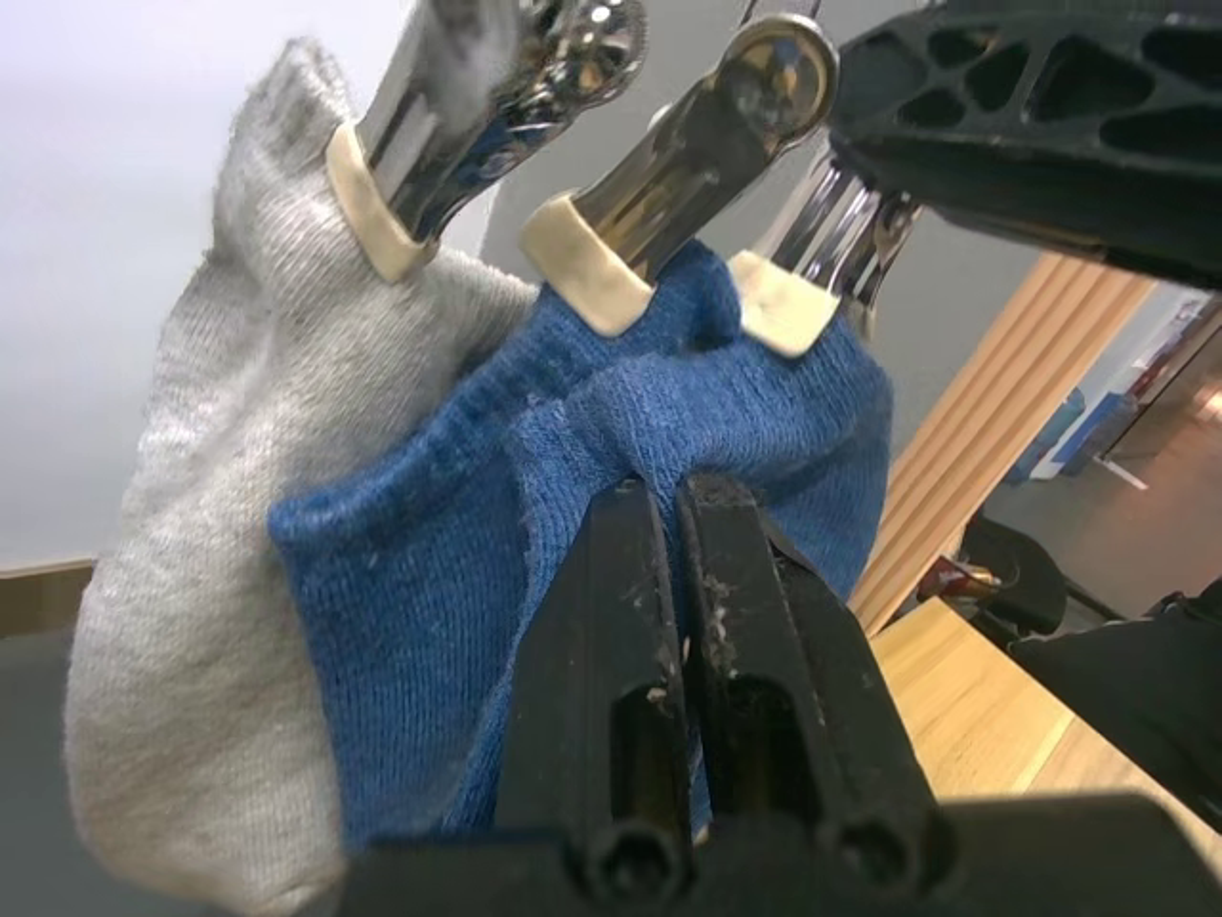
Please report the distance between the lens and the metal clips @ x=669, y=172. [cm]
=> 10.8
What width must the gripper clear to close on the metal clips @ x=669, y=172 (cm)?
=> 1.5
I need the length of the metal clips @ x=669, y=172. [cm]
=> 3.9
